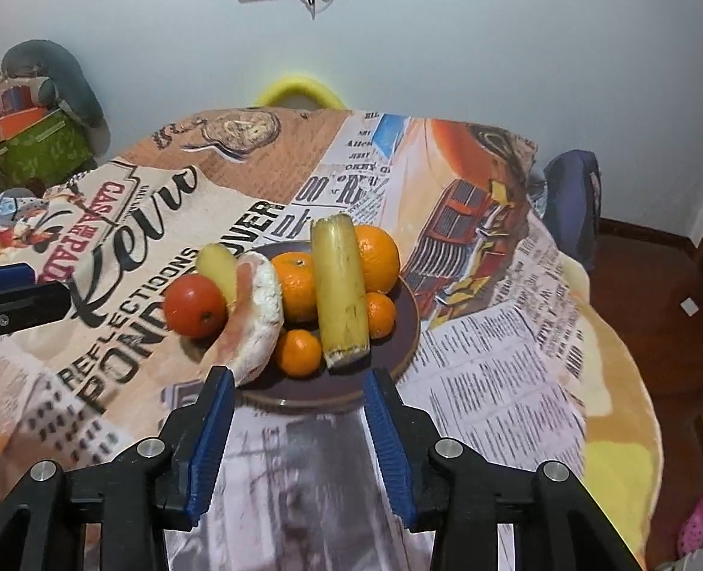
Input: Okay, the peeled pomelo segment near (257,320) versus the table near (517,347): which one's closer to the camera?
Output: peeled pomelo segment
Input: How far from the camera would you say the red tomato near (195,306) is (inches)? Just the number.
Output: 9.9
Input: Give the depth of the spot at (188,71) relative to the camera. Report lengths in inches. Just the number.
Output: 45.6
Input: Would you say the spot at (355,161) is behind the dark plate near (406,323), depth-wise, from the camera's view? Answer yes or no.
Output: Yes.
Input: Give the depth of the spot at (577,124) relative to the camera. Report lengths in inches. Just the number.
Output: 46.4
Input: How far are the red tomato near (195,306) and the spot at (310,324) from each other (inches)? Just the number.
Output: 3.9
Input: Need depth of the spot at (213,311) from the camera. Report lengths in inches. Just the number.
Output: 10.3
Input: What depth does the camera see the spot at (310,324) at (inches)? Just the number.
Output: 12.3
